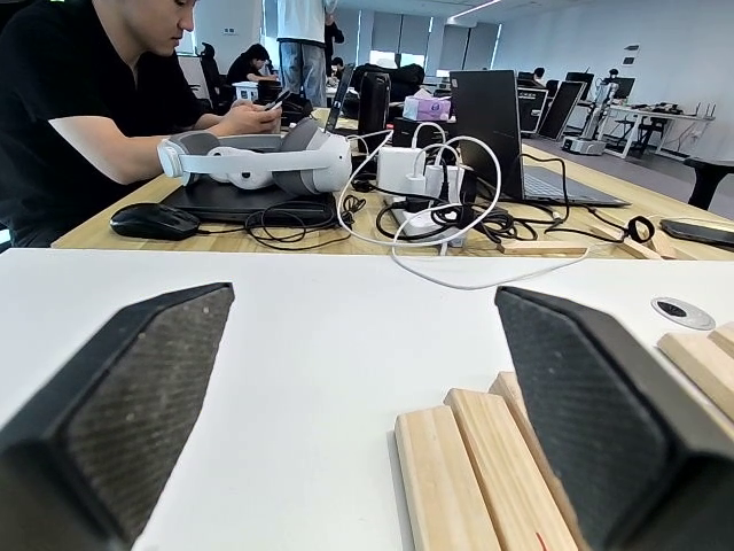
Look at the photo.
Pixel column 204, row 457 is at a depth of 7.8 in.
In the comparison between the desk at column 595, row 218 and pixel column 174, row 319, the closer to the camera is pixel column 174, row 319.
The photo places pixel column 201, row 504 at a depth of 7.0 in.
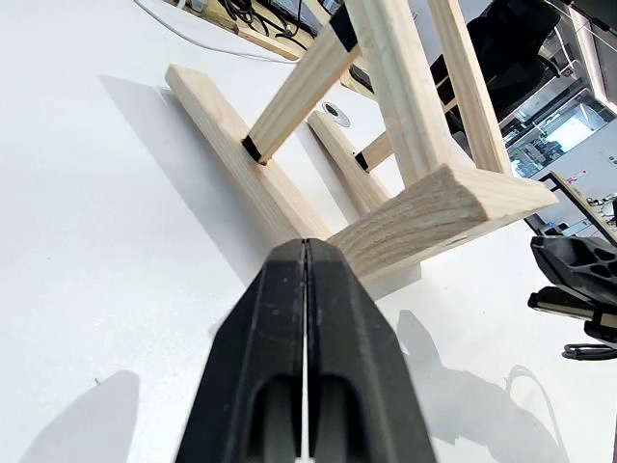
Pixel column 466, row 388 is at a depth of 10.7 in.
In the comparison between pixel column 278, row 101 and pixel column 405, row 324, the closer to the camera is pixel column 278, row 101.
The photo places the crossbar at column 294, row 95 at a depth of 7.9 in.
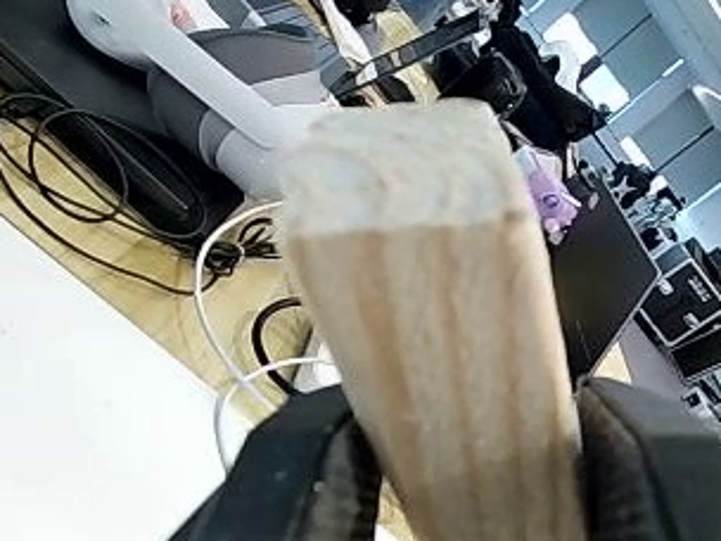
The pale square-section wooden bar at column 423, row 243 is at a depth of 2.7 in.
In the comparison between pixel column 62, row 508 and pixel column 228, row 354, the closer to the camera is pixel column 62, row 508.
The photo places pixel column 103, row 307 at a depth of 16.6 in.
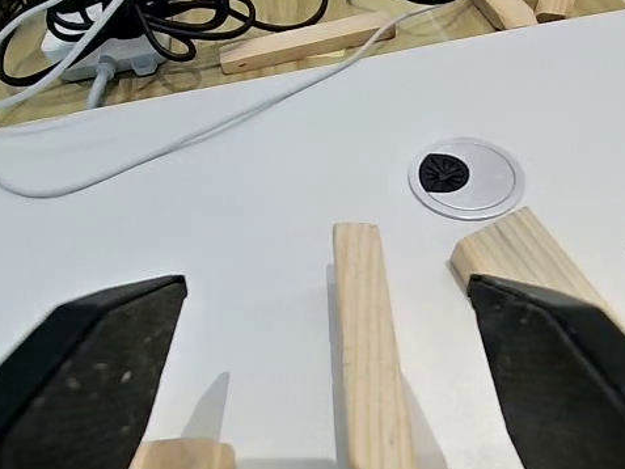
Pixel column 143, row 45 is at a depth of 12.3 in.
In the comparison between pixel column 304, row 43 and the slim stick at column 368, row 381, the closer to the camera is the slim stick at column 368, row 381.
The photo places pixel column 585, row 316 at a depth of 2.6 in.
